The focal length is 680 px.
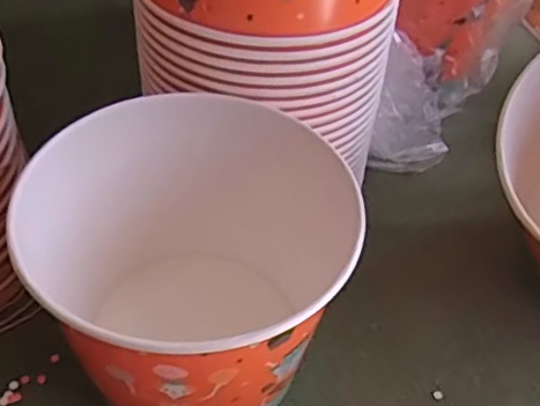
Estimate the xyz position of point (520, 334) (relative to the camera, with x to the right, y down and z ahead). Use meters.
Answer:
(0.173, 0.091, 0.462)

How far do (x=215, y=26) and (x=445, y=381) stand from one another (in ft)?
0.842

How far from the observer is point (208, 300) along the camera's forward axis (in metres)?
0.445

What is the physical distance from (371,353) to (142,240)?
164 mm

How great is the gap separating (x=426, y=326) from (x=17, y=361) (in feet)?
0.868

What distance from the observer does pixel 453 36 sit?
0.560m

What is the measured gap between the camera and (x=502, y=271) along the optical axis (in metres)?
0.496

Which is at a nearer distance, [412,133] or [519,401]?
[519,401]

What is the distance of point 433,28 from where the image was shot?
55.7 cm

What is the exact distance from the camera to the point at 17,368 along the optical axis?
1.349 feet

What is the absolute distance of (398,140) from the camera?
53.5cm

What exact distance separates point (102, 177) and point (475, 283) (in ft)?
0.909

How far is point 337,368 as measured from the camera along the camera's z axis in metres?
0.429

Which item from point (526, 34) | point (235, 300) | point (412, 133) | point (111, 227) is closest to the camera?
point (111, 227)

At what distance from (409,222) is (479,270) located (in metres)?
0.064

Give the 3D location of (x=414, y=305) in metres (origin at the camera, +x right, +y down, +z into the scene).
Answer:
(0.102, 0.072, 0.473)

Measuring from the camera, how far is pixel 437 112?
582 millimetres

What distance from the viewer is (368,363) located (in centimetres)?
43.4

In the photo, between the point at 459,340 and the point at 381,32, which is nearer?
the point at 381,32

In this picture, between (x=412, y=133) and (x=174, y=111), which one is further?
(x=412, y=133)

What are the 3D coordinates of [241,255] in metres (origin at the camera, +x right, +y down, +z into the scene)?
(-0.019, 0.034, 0.439)

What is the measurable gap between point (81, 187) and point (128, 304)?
3.46 inches

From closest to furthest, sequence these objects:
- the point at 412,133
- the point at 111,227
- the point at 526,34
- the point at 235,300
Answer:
the point at 111,227 → the point at 235,300 → the point at 412,133 → the point at 526,34
